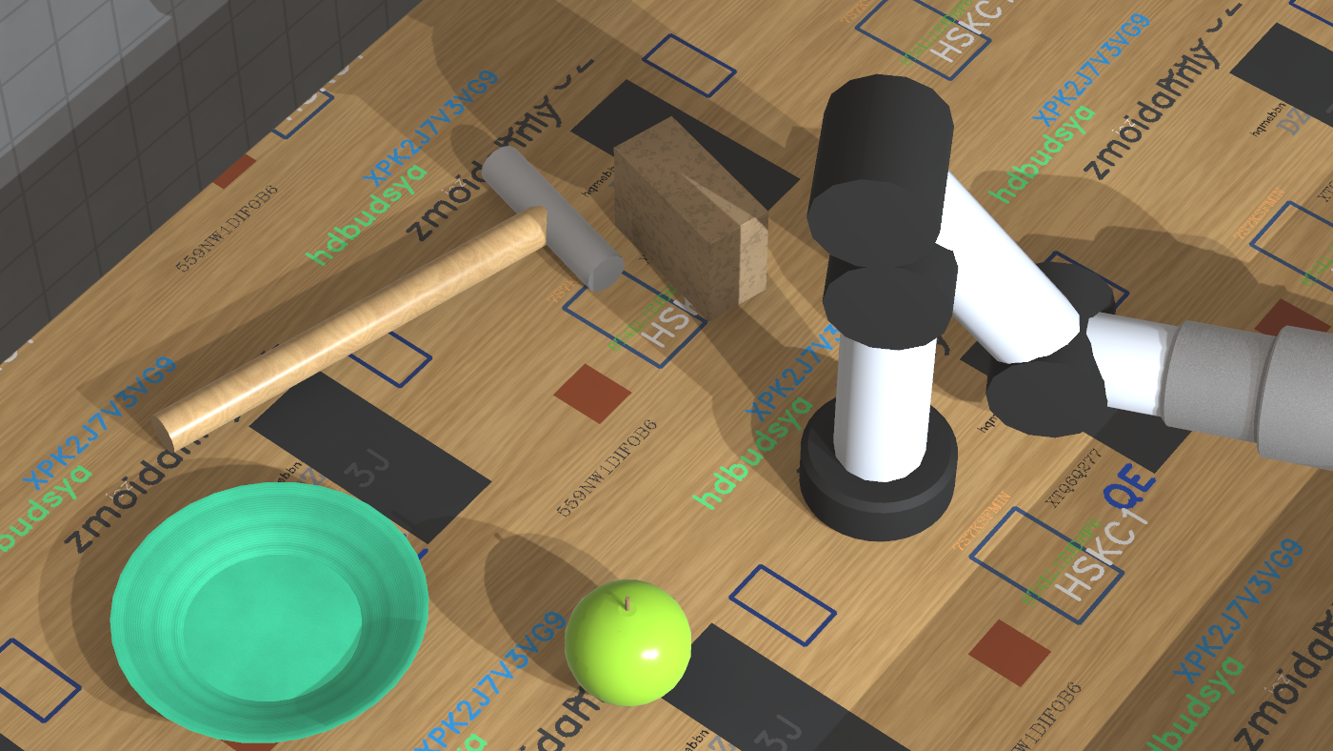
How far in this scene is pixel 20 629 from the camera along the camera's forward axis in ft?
6.32

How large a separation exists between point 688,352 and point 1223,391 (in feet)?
1.06

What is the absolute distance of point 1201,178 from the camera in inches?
84.03

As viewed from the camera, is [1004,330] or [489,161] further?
[489,161]

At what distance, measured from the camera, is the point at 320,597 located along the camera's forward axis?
1.93 m

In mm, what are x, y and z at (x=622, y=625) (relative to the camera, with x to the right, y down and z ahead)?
(-23, 132, 1851)

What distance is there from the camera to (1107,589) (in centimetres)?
194.2

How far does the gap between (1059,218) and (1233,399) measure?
24.4 centimetres

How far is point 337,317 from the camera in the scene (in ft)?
6.67

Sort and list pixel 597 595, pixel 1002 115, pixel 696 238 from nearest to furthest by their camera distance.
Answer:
pixel 597 595
pixel 696 238
pixel 1002 115

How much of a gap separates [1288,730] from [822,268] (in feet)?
1.34

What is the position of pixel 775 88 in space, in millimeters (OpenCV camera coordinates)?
(68, -179, 2182)

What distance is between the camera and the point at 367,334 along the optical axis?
2034mm

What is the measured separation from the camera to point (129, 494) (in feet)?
6.51

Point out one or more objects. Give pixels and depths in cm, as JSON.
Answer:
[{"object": "plate", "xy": [269, 612], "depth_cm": 192.7}]

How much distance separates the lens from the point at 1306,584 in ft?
6.38

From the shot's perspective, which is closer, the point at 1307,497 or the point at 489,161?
the point at 1307,497

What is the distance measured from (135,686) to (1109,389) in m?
0.56
